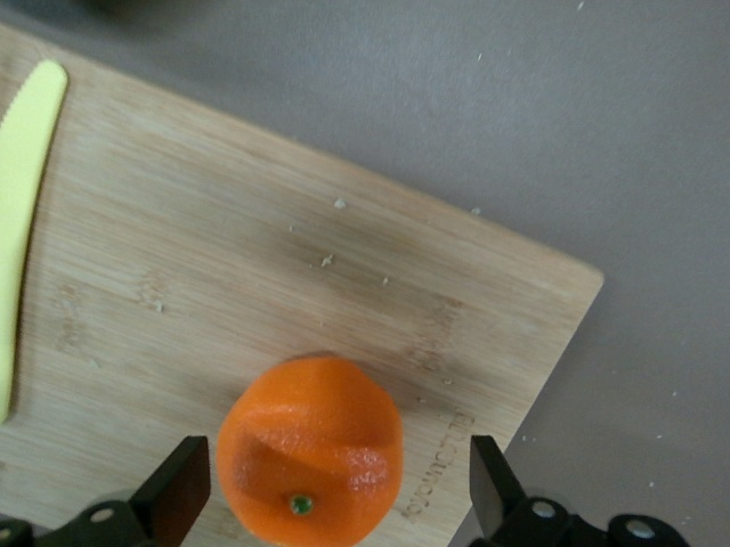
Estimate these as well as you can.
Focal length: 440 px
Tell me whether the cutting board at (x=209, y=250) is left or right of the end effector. Left
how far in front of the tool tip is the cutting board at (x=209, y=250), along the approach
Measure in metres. Approximately 0.029 metres
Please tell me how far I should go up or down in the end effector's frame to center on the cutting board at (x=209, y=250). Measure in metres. Up 0.072 metres
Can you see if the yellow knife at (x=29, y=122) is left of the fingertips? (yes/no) Yes
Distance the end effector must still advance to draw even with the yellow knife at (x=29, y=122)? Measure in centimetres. Approximately 1.8 centimetres
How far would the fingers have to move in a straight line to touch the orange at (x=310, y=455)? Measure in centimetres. Approximately 1.7 centimetres
